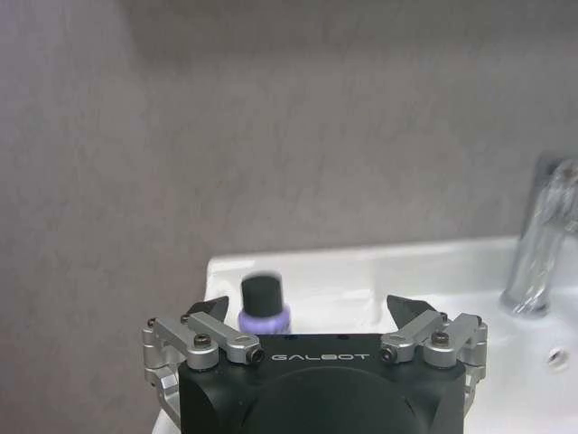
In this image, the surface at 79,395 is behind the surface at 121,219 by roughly 90 millimeters.
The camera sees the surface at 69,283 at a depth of 487 millimeters.
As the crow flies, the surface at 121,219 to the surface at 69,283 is 126 millimeters.
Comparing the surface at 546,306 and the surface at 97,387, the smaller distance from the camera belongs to the surface at 546,306.
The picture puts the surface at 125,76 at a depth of 406 millimeters.
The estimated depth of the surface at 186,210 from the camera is 460 millimeters.
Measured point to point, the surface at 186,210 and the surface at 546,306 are 466 millimeters apart.
